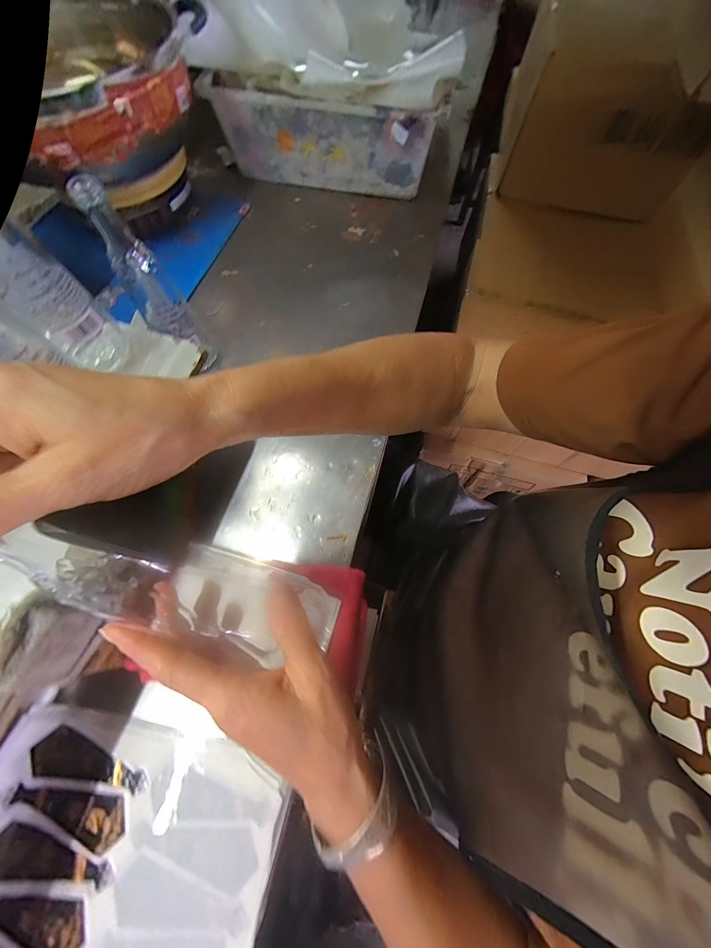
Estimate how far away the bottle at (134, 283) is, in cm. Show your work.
Endpoints: (73, 175), (204, 371)
Real size ≈ 27.9 cm
Size in the image = √((204 − 73)² + (371 − 175)²) = 236 px
Focal length ≈ 320 px
Distance = focal length × real size ÷ size in the image = 320 × 27.9 ÷ 236 = 37.8 cm
